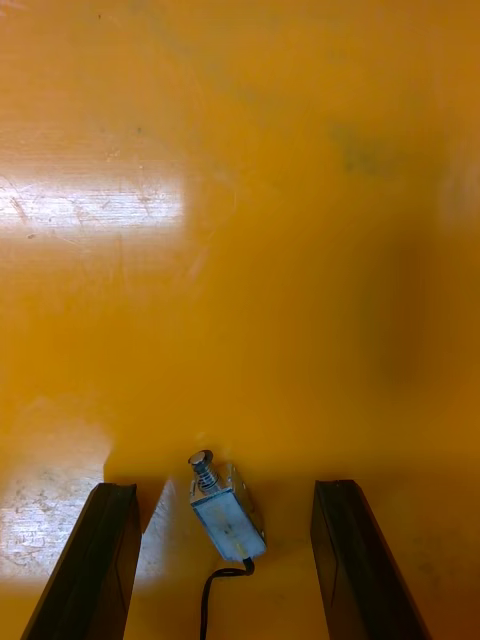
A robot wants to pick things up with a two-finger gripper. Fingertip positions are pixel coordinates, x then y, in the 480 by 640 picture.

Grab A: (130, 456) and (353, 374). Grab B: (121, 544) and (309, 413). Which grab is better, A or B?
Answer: B

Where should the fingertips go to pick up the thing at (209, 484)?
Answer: [[174, 537], [294, 483]]

